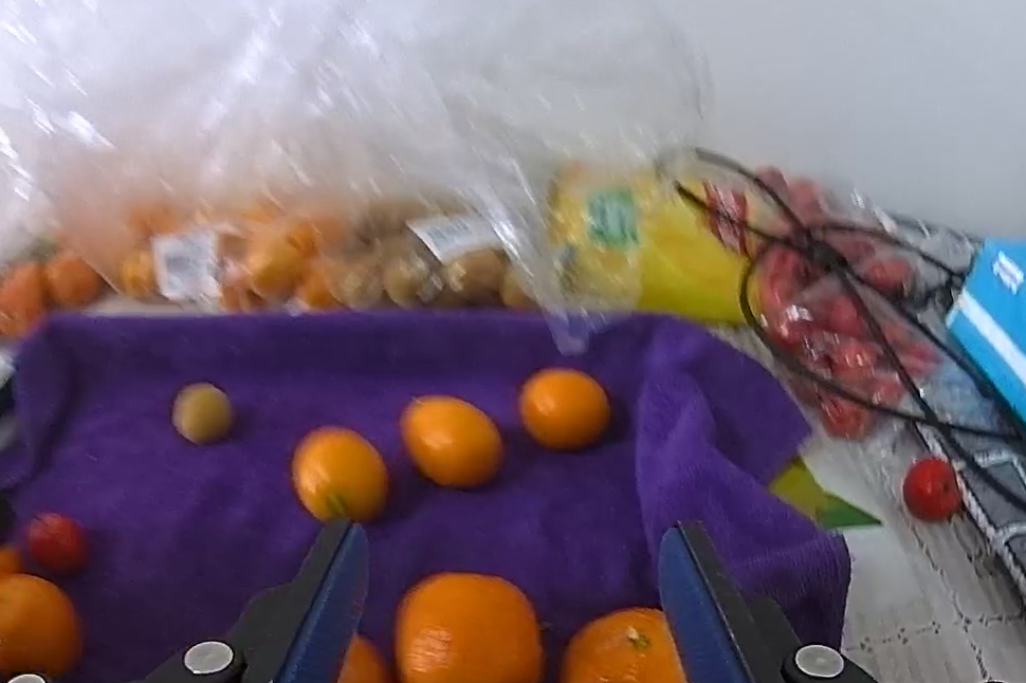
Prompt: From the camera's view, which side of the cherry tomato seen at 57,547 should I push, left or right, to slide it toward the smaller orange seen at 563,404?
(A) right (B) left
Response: B

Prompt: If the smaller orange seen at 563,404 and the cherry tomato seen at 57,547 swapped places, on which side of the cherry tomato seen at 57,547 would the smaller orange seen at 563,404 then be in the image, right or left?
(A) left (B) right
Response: A

